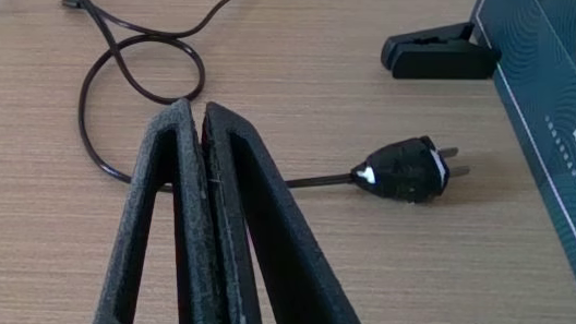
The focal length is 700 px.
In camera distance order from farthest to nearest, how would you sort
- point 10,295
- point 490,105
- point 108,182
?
point 490,105
point 108,182
point 10,295

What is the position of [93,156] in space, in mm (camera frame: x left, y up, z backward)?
(102, 3, -358)

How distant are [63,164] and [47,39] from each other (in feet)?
0.353

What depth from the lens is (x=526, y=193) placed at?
392mm

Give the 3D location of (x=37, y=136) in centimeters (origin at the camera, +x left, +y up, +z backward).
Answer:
(13.6, 1.4, -36.7)

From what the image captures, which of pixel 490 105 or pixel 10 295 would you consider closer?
pixel 10 295

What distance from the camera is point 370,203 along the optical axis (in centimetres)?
37.1

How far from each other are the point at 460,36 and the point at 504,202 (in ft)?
0.359

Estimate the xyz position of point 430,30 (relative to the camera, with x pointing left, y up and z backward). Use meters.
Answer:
(-0.080, 0.078, -0.436)

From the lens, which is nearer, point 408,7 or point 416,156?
point 416,156

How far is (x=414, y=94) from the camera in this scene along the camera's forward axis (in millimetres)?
429

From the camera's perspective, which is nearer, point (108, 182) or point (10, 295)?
point (10, 295)

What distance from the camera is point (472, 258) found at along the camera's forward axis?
14.08 inches

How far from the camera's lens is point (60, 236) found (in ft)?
1.070

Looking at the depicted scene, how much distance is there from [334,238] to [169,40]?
163 mm

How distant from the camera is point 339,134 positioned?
39.9 centimetres

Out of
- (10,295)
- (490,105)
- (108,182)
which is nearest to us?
(10,295)

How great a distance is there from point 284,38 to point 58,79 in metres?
0.143

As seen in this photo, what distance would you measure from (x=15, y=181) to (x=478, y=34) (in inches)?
11.46

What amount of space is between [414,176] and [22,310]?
196 mm

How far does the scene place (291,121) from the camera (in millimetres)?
401

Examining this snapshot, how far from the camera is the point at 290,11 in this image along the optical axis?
47.0 cm

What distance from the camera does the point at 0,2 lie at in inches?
17.42
